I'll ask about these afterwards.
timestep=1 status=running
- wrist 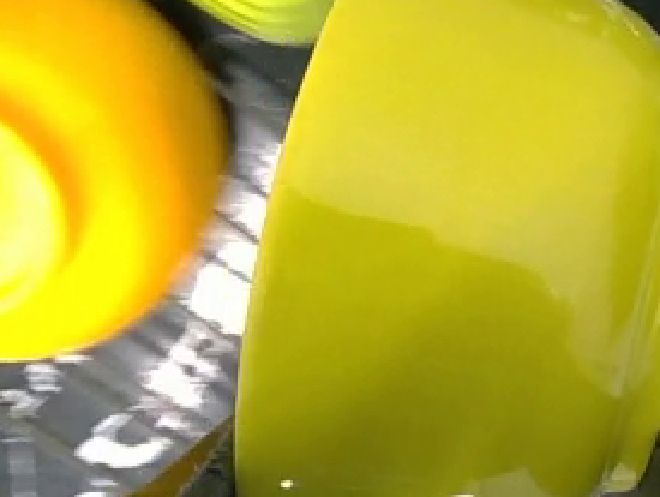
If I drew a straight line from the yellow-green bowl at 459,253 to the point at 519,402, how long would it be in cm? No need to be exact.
Roughly 2 cm
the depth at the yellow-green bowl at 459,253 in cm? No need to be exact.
Roughly 11 cm
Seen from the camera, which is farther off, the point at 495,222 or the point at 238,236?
The point at 238,236
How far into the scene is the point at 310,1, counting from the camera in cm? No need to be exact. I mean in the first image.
Roughly 23 cm
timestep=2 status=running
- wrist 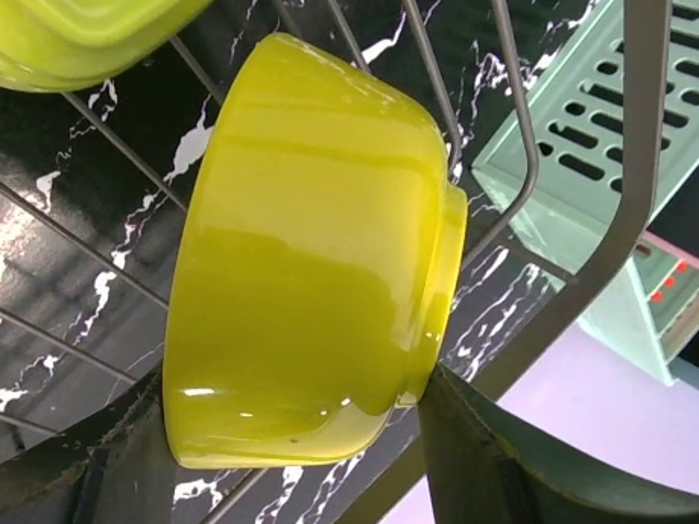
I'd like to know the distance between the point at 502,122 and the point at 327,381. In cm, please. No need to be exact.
Roughly 24 cm
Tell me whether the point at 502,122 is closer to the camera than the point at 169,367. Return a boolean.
False
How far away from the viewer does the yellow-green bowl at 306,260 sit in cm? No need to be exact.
Roughly 11 cm
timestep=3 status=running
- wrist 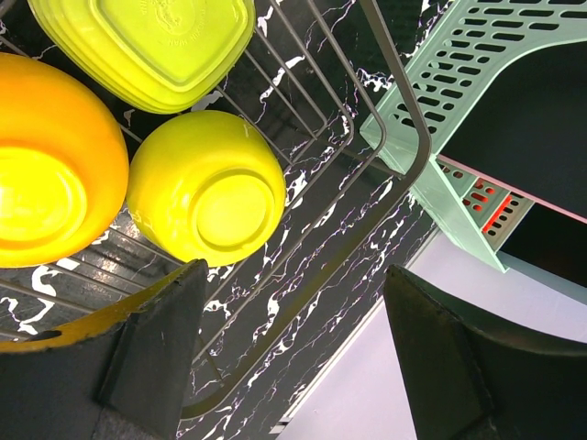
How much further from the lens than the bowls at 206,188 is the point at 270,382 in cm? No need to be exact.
Roughly 27 cm
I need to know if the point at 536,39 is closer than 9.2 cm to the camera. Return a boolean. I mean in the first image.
False
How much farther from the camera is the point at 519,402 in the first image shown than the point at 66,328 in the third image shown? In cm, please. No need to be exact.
3 cm
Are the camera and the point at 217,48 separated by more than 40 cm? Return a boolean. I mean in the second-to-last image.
False
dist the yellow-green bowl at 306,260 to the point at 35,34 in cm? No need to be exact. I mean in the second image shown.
Roughly 6 cm
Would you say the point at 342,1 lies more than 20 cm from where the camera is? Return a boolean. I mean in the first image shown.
False
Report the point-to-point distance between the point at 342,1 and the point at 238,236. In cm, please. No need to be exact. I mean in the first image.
Roughly 20 cm
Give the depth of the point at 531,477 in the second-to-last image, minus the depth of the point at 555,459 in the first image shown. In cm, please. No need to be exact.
-4 cm
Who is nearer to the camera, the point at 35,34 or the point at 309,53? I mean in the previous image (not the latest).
The point at 35,34
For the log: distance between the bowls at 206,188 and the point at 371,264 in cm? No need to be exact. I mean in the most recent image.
Roughly 32 cm
